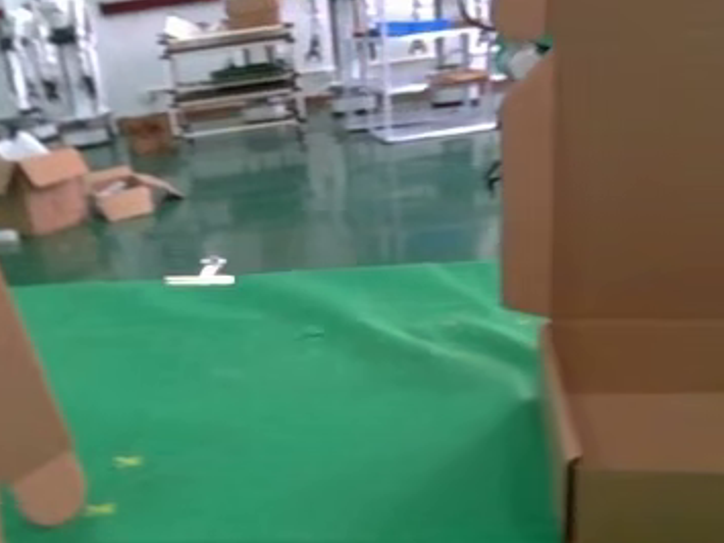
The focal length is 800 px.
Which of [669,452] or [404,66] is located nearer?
[669,452]

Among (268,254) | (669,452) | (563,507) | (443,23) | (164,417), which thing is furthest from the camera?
(443,23)

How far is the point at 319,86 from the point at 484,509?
5.366 m

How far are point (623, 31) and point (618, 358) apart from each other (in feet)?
0.631

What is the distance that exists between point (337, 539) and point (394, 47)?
473.2 cm

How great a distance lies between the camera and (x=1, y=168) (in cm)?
390.0

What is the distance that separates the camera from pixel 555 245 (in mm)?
487

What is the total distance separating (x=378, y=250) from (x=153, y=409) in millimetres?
2358

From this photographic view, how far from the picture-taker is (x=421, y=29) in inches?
182.00

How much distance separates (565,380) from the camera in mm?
517

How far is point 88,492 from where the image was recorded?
46.5 centimetres

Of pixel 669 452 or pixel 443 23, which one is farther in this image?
pixel 443 23

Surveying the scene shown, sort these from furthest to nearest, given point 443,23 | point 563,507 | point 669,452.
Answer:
1. point 443,23
2. point 669,452
3. point 563,507

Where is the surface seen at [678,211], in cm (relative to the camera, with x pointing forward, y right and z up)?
(46.9, 17.8, 3.3)

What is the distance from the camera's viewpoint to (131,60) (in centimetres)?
574.7

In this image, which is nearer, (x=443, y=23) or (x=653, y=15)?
(x=653, y=15)

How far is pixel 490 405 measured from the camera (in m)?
0.524

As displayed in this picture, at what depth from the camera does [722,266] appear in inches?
18.78

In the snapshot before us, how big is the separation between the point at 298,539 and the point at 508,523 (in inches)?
4.24

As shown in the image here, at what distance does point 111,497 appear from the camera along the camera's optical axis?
458mm

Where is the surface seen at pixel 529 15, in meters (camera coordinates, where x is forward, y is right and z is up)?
(0.440, 0.087, 0.134)

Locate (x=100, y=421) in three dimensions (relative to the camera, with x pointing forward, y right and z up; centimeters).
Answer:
(55.5, -18.7, -10.7)

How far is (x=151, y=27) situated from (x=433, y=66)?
6.953ft
